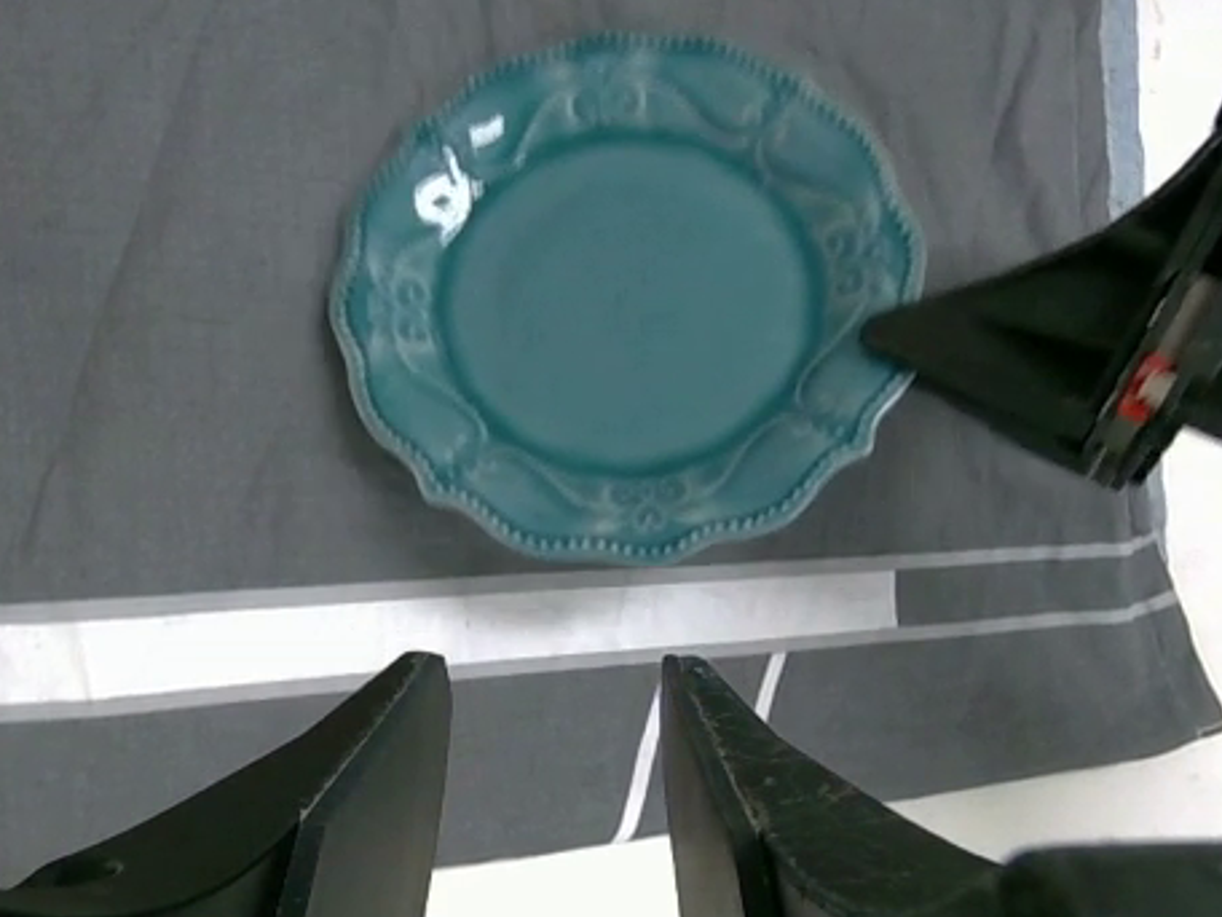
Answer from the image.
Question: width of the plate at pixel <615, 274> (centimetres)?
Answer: 20.2 centimetres

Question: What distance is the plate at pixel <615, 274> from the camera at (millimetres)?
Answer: 385 millimetres

